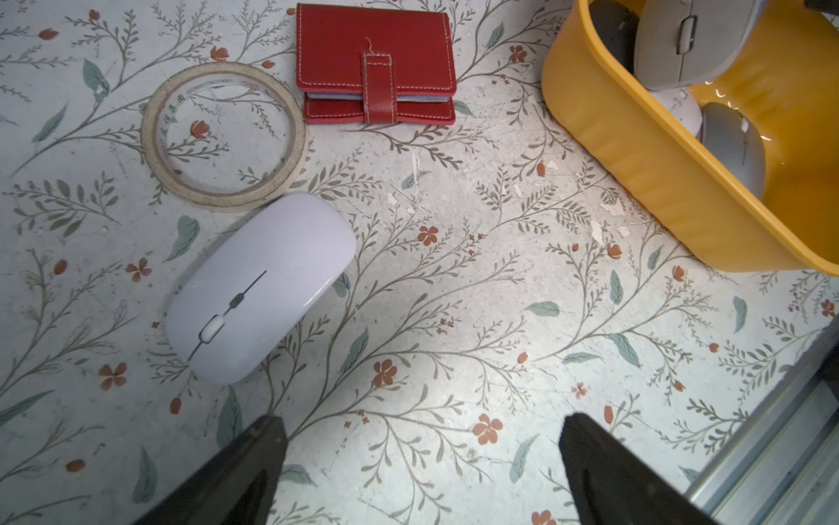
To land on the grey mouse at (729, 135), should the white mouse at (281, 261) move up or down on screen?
Up
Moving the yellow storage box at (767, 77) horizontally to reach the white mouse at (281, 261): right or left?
Left
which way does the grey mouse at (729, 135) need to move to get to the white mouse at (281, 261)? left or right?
Left
